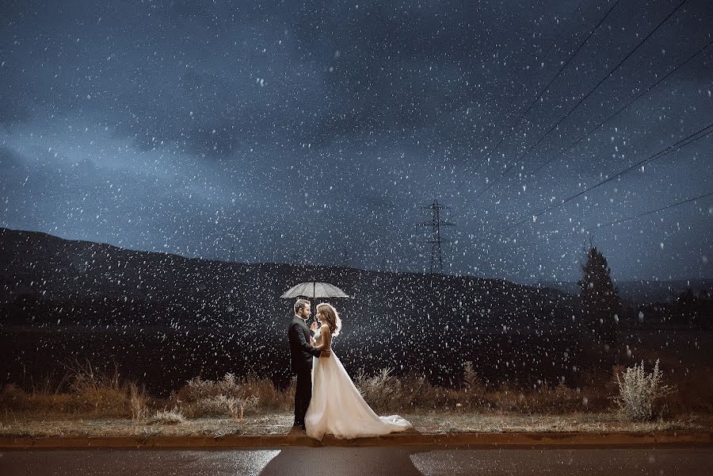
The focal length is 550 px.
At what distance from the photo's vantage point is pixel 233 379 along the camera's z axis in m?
12.9

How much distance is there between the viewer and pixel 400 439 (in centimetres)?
842

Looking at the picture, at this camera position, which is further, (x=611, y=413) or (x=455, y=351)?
(x=455, y=351)

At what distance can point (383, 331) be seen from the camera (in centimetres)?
6606

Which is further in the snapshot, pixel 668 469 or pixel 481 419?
pixel 481 419

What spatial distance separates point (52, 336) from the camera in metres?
51.6

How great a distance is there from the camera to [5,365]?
31547 millimetres

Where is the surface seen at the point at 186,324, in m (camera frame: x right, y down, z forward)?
(-23.33, 11.80, 75.19)

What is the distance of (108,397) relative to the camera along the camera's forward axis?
478 inches

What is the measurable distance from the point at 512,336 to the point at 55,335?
150ft

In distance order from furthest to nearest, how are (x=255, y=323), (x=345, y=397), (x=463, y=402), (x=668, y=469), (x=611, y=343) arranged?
(x=255, y=323)
(x=611, y=343)
(x=463, y=402)
(x=345, y=397)
(x=668, y=469)

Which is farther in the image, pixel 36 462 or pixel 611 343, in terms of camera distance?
pixel 611 343

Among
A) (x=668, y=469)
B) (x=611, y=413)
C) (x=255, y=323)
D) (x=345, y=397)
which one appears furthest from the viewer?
(x=255, y=323)

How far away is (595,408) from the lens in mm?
13031

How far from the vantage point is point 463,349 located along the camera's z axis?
144ft

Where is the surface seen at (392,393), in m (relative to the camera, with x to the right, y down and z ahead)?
(0.82, 3.53, 12.41)

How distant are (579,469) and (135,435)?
638 cm

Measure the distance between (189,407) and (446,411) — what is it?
539 cm

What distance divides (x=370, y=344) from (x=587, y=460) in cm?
4144

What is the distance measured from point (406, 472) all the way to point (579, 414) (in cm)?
569

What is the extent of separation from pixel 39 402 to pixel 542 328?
65912 mm

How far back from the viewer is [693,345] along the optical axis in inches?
1528

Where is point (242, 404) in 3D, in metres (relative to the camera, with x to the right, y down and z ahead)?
(-2.16, 3.15, 10.35)
